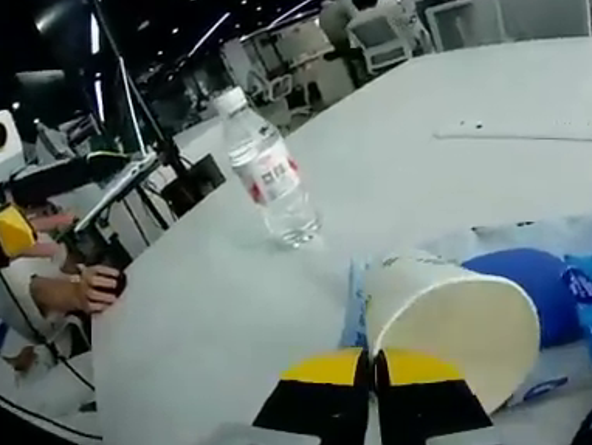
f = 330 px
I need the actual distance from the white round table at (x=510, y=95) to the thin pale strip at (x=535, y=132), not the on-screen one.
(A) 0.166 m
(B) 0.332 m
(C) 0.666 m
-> (A)
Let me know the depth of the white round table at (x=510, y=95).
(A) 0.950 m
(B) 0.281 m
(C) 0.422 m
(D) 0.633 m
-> (C)
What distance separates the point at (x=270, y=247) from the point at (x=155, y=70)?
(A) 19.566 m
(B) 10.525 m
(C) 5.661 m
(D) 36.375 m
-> (C)
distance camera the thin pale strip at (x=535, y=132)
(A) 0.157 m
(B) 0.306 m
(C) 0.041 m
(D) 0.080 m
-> (B)
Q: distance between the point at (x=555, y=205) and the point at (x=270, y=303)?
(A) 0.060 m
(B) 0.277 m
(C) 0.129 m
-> (B)
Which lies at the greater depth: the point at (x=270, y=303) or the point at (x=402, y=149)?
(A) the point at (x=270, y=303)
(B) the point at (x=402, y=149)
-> (B)
